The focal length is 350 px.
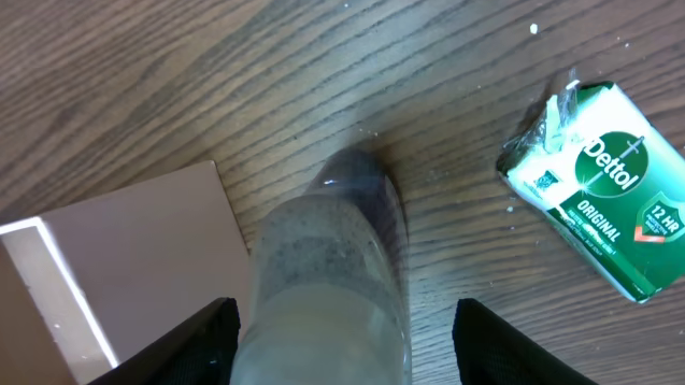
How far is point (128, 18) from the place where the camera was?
19.2 cm

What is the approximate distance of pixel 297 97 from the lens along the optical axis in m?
0.187

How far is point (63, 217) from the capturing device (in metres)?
0.164

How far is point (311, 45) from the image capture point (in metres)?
0.179

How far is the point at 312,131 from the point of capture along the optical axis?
191 millimetres

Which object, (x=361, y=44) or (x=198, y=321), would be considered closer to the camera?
(x=198, y=321)

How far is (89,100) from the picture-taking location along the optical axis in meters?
0.209

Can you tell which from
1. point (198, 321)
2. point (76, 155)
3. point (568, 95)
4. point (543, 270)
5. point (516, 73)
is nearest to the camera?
point (198, 321)

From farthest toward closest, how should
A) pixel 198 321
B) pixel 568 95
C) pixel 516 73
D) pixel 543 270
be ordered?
1. pixel 543 270
2. pixel 516 73
3. pixel 568 95
4. pixel 198 321

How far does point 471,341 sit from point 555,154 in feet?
0.339

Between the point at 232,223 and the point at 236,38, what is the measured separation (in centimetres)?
10.5

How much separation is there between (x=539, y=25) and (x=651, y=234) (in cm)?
10.5

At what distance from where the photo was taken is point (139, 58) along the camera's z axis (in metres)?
0.197

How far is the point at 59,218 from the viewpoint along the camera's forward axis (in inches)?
6.45

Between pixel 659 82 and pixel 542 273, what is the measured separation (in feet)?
0.346

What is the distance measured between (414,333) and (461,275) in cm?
4.8

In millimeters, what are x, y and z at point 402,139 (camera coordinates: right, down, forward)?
(32, -28, 184)

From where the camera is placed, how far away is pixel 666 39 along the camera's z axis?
6.05 inches

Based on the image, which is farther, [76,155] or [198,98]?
[76,155]

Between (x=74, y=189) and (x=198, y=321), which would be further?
(x=74, y=189)

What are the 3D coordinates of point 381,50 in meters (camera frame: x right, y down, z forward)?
(0.019, -0.071, 0.174)

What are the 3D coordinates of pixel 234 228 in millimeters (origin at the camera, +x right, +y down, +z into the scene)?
(-66, 22, 213)

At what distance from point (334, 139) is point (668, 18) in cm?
15.8
